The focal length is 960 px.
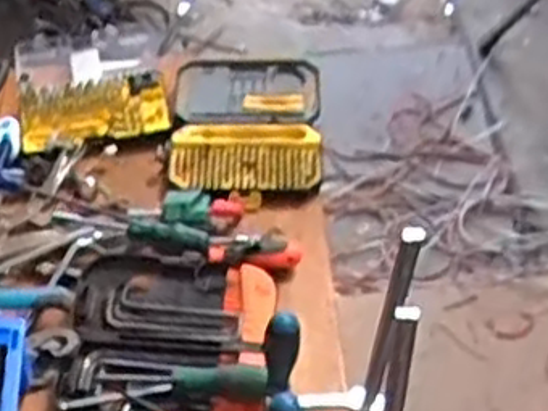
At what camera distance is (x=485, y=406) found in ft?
6.012

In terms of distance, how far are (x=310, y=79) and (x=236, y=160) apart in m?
0.181

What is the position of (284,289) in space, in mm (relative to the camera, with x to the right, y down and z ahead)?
(12, 97, 1108)

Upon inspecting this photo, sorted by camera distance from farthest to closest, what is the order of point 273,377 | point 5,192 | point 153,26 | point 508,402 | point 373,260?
1. point 153,26
2. point 373,260
3. point 508,402
4. point 5,192
5. point 273,377

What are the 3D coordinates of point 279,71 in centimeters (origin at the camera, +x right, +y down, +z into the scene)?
(0.8, -18.6, 132.9)

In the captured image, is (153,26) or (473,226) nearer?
(473,226)

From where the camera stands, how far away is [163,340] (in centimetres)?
102.8

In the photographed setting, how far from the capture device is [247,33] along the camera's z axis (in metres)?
2.784

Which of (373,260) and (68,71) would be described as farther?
(373,260)

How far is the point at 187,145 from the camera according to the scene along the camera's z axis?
122.5 cm

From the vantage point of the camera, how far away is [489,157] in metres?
2.437

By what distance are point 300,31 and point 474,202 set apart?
799 mm

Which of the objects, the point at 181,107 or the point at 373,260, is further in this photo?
the point at 373,260

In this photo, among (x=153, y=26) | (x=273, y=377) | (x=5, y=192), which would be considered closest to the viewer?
(x=273, y=377)

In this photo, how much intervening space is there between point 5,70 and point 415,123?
136.9cm

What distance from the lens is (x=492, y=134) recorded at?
2.519 m

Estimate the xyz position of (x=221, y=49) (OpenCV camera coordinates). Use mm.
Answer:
(-148, -444, 2701)

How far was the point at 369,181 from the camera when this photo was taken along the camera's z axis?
233.6 centimetres

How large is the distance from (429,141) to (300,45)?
59.9cm

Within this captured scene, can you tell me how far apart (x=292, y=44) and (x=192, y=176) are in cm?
169.9

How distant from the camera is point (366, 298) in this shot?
206.8 cm

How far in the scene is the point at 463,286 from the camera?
82.44 inches

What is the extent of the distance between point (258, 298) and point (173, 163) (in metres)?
0.240
